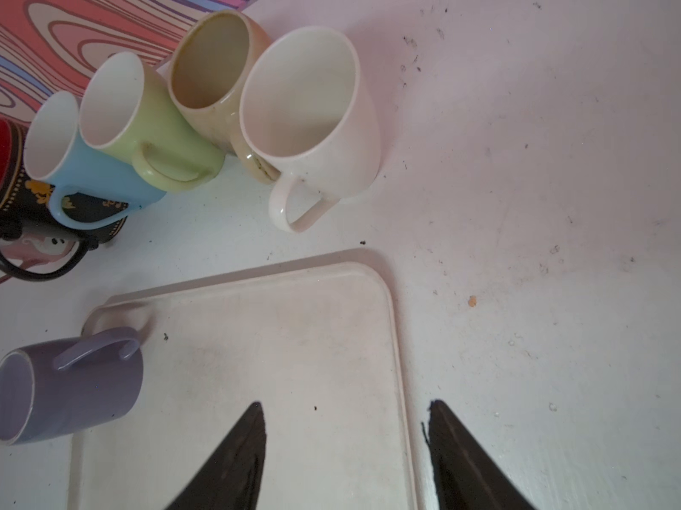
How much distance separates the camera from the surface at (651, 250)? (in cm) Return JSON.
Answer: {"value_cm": 17.8}
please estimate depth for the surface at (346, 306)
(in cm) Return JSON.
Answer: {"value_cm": 24.1}
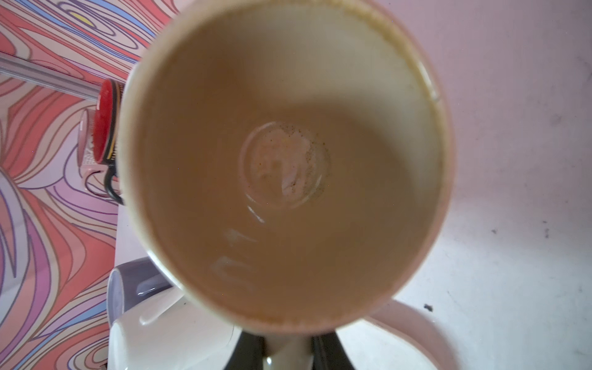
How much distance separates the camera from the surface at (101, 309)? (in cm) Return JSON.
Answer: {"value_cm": 60.1}
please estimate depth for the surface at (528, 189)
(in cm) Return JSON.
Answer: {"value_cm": 10.9}
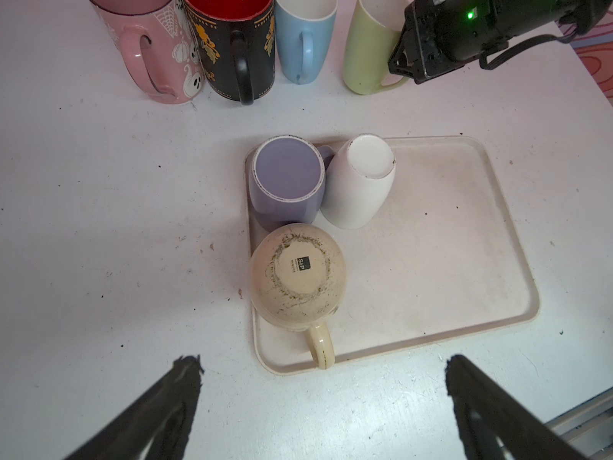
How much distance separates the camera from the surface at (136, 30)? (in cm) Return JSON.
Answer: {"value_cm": 26.8}
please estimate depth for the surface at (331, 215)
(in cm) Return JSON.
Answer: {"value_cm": 32.7}
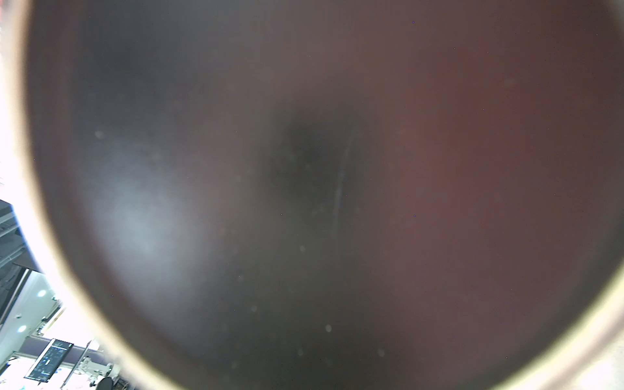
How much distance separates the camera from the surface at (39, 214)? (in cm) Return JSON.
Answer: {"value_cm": 4.0}
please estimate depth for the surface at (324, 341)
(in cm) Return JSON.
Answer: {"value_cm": 4.8}
